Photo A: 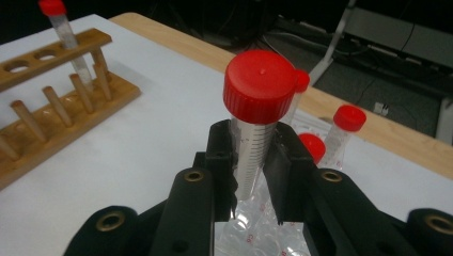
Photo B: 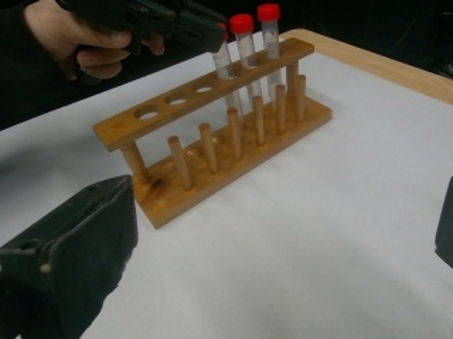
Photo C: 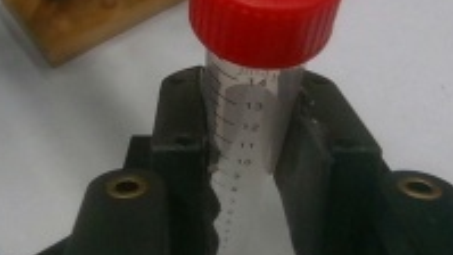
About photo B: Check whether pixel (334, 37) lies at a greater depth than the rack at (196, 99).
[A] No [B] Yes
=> B
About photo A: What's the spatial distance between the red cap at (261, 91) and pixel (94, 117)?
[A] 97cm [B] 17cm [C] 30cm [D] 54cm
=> C
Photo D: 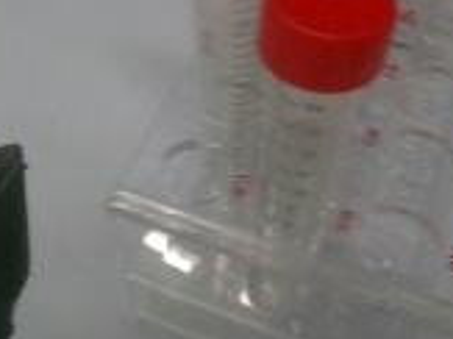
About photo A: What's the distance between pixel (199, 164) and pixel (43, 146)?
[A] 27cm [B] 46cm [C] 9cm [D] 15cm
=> A
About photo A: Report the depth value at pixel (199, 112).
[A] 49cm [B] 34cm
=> B
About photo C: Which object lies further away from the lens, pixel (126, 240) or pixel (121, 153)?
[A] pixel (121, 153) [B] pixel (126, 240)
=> A
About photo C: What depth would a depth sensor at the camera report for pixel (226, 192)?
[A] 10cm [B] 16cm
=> A
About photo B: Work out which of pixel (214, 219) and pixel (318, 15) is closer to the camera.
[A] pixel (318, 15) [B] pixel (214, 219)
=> B
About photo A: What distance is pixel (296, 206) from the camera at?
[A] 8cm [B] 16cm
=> A
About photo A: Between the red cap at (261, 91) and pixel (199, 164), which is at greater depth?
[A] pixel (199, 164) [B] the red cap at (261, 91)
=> A
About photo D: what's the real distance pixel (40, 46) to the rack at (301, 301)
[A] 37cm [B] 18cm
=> B
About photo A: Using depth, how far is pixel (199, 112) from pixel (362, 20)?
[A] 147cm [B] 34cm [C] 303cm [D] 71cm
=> A
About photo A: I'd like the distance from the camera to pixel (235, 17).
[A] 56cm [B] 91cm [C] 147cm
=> C
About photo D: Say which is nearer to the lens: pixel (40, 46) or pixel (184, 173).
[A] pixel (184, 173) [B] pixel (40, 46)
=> A
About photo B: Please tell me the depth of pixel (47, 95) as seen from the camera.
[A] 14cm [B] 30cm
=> B
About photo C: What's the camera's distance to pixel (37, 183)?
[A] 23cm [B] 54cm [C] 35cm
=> A
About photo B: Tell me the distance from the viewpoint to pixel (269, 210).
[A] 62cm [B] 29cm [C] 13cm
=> B
